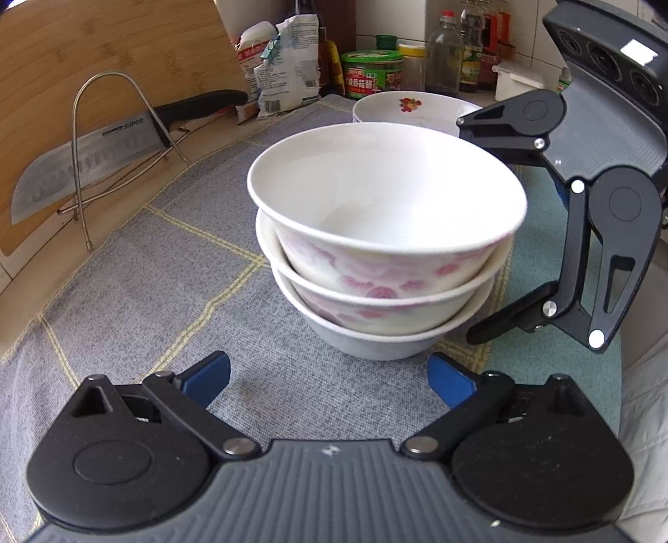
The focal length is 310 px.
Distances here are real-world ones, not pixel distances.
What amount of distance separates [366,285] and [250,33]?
1.593 ft

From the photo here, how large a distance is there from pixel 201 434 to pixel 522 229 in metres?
0.26

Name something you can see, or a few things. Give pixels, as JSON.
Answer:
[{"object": "wooden board", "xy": [105, 54]}, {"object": "wire rack", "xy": [121, 138]}]

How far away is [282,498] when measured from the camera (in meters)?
0.04

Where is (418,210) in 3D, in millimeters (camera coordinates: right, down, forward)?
(47, -37, 160)

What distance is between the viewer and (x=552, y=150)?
4.92 inches

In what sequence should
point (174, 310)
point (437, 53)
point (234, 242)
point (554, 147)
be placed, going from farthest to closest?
point (437, 53) → point (234, 242) → point (174, 310) → point (554, 147)

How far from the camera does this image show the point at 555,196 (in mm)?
260

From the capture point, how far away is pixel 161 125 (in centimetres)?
25.0

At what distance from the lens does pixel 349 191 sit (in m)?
0.16

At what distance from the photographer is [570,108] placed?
116 millimetres

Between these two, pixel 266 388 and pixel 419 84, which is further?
pixel 419 84

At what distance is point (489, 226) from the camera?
12.1 centimetres

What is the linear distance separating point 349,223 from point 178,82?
284 millimetres

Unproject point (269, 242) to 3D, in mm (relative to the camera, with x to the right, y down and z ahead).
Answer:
(-23, -14, 115)

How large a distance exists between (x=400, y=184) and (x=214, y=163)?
0.780 feet

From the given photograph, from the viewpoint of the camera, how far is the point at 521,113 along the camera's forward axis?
14.5 cm

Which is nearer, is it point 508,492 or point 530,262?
point 508,492
